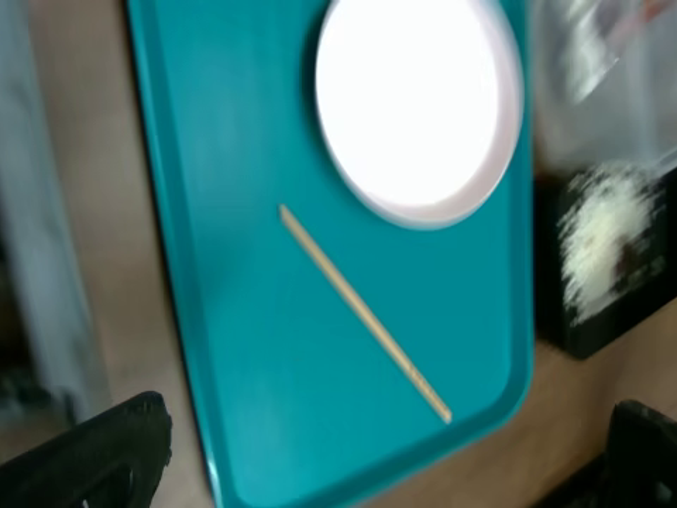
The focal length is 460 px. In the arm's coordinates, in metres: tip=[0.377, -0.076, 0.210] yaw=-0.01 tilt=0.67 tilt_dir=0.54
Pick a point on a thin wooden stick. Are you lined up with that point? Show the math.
Thin wooden stick: at (350, 295)
Spot straight below the gripper: (187, 272)
Gap right in the image ≈ 0.111 m
Gap up in the image ≈ -0.027 m
Image right, in the arm's axes = (cos(yaw), sin(yaw)) = (cos(-0.01), sin(-0.01)) = (1.000, -0.010)
Image up, in the arm's axes = (-sin(yaw), cos(yaw)) = (0.010, 1.000)
Move = gap right · image right + gap up · image up = 0.111 · (1.000, -0.010) + (-0.027) · (0.010, 1.000) = (0.111, -0.028) m
New position = tip + move = (0.377, -0.076) + (0.111, -0.028) = (0.488, -0.104) m
Distance to move = √(0.111² + (-0.028)²) = 0.114 m
Lined up (within 0.02 m)? 0.114 ≥ 0.02, so no
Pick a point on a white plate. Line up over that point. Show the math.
White plate: at (419, 83)
Spot straight below the gripper: (187, 272)
Gap right in the image ≈ 0.165 m
Gap up in the image ≈ 0.130 m
Image right, in the arm's axes = (cos(yaw), sin(yaw)) = (cos(-0.01), sin(-0.01)) = (1.000, -0.010)
Image up, in the arm's axes = (-sin(yaw), cos(yaw)) = (0.010, 1.000)
Move = gap right · image right + gap up · image up = 0.165 · (1.000, -0.010) + 0.130 · (0.010, 1.000) = (0.166, 0.128) m
New position = tip + move = (0.377, -0.076) + (0.166, 0.128) = (0.543, 0.052) m
Distance to move = √(0.166² + 0.128²) = 0.210 m
Lined up before moving (within 0.02 m)? 0.210 ≥ 0.02, so no
